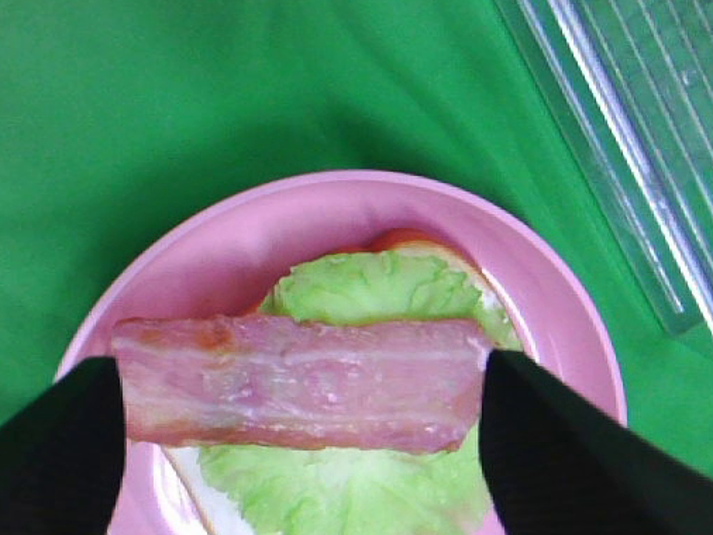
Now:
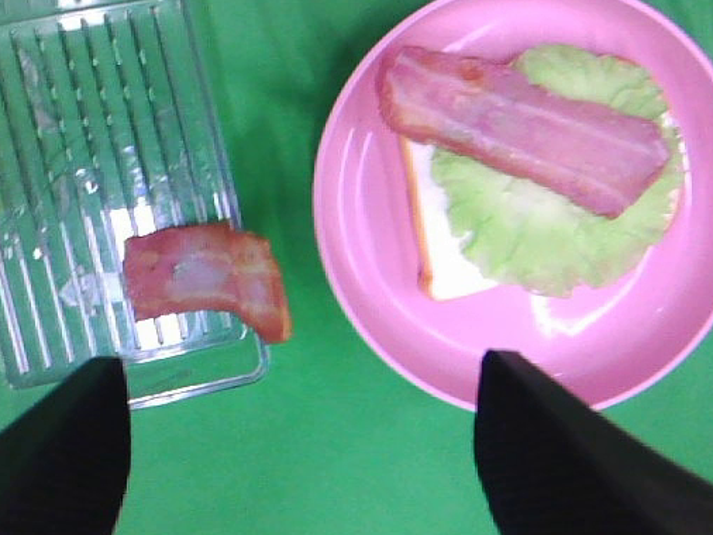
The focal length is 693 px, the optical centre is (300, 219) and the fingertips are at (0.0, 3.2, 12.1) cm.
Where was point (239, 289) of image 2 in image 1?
out of view
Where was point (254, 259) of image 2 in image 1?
out of view
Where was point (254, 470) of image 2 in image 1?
out of view
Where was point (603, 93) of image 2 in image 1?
[396, 299]
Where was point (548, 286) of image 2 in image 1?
out of view
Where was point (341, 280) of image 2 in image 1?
out of view
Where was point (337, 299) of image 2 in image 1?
out of view
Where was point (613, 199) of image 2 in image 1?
[447, 428]
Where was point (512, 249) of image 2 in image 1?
[340, 533]
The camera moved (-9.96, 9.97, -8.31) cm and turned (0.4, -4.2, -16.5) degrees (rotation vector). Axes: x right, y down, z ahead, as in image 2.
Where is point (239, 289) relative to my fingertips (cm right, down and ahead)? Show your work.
In image 1: out of view, so can't triangulate
Depth ≈ 29.5 cm
Right of the camera = (x − centre x) × depth / focal length = (239 − 300) × 29.5 / 693 = -2.6 cm
Down from the camera = (y − centre y) × depth / focal length = (289 − 219) × 29.5 / 693 = 3.0 cm
Offset = (right, down, depth) − fingertips = (-2.6, 3.0, 29.5) − (0.0, 3.2, 12.1) = (-2.6, -0.2, 17.4) cm
Between the fingers? no
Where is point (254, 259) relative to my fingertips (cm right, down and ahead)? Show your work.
In image 1: out of view, so can't triangulate
Depth ≈ 26.7 cm
Right of the camera = (x − centre x) × depth / focal length = (254 − 300) × 26.7 / 693 = -1.8 cm
Down from the camera = (y − centre y) × depth / focal length = (259 − 219) × 26.7 / 693 = 1.5 cm
Offset = (right, down, depth) − fingertips = (-1.8, 1.5, 26.7) − (0.0, 3.2, 12.1) = (-1.8, -1.7, 14.6) cm
Between the fingers? no
